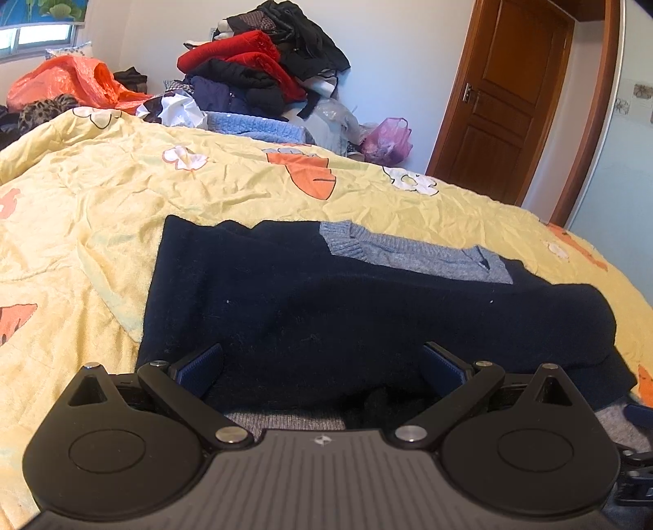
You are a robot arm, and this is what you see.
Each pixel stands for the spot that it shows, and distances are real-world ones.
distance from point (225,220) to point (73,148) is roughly 325 millimeters
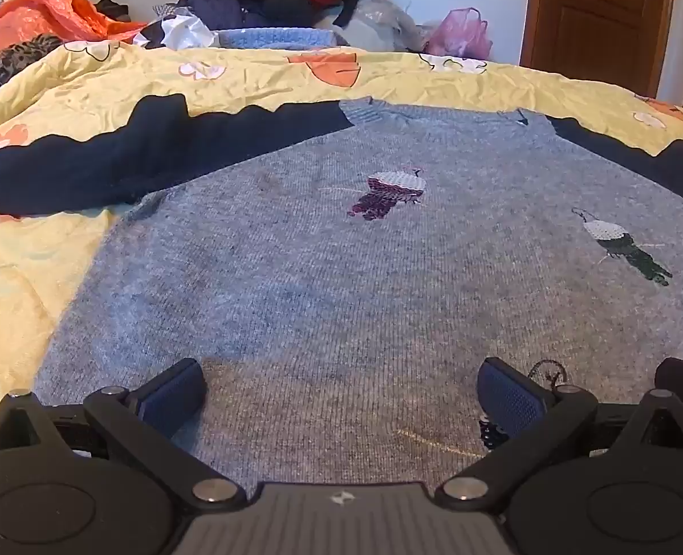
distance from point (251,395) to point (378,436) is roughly 45 millimeters
